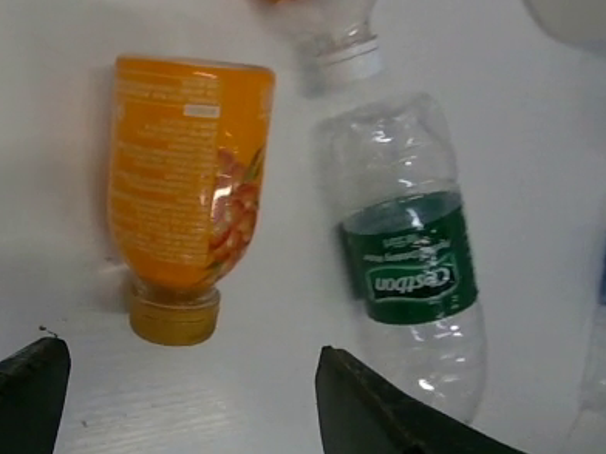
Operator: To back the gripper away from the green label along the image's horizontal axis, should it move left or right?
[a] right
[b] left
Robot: [b] left
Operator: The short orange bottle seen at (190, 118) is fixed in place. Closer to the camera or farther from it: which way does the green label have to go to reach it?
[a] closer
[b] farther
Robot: [a] closer
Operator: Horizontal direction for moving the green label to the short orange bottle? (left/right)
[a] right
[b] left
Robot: [b] left
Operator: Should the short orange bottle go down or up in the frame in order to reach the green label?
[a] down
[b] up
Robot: [a] down
